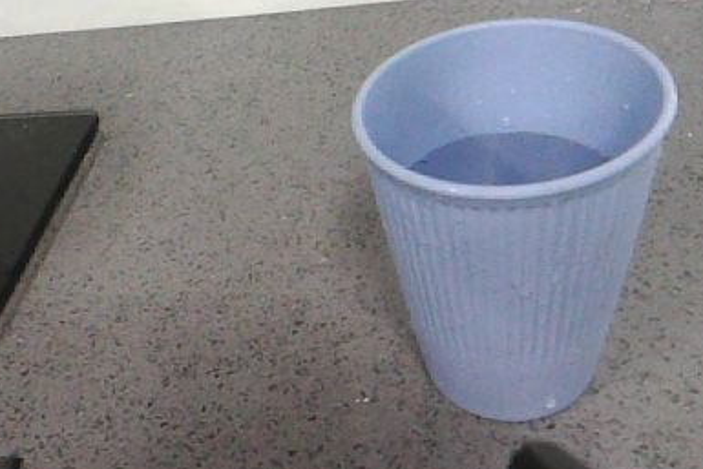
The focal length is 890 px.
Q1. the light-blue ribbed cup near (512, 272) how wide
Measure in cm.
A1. ~7.5 centimetres.

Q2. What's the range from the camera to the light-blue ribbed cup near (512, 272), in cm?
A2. ~23.1 centimetres.

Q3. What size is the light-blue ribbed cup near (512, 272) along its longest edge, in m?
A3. ~0.116 metres.

